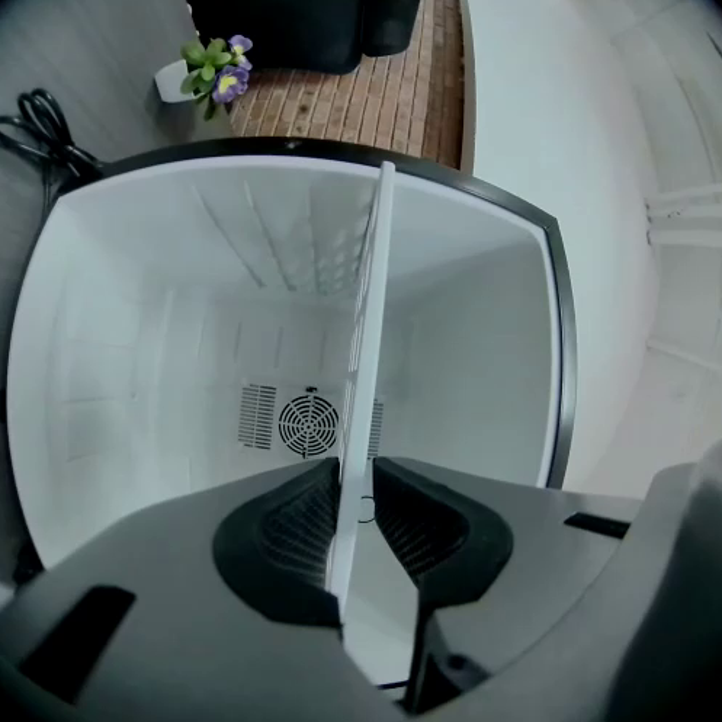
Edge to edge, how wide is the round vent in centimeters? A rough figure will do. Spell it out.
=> eight centimetres
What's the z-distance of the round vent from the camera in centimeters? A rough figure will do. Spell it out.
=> twenty-seven centimetres
